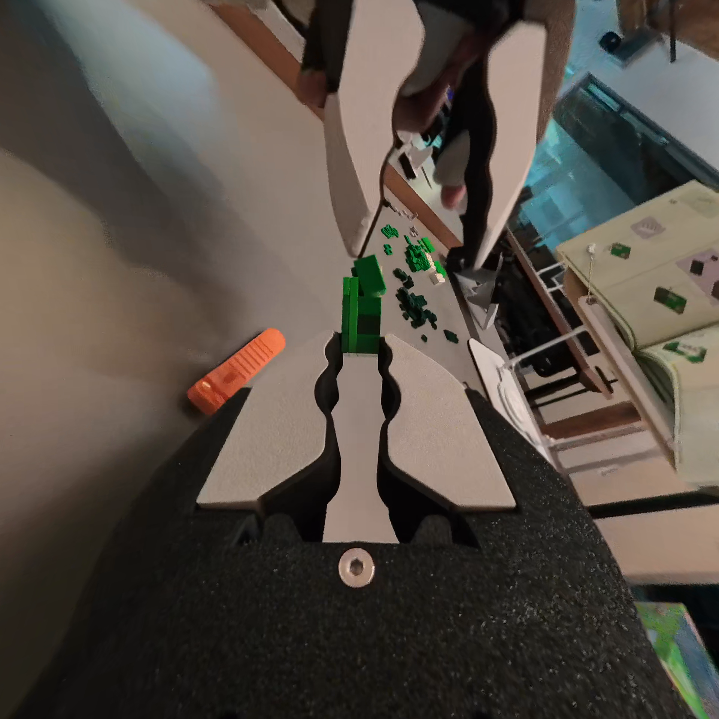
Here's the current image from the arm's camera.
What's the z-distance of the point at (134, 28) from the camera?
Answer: 232 mm.
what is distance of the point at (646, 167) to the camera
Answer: 3581 mm.
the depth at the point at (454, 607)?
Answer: 45 mm.
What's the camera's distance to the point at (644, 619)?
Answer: 333 mm.
